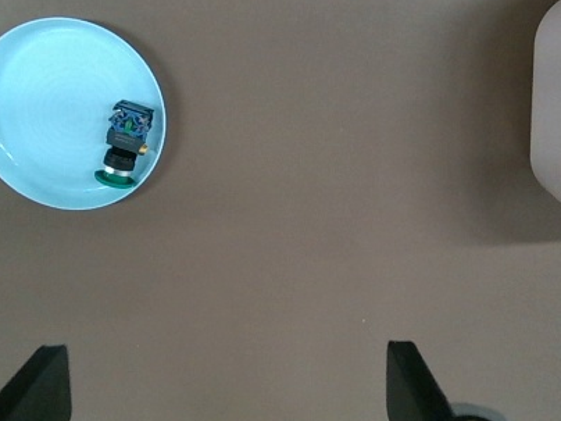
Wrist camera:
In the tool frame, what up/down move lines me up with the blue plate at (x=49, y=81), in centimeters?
up 9.6
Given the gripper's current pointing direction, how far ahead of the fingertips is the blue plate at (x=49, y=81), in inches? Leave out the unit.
14.0
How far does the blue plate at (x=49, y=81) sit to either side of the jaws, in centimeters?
left 19.6
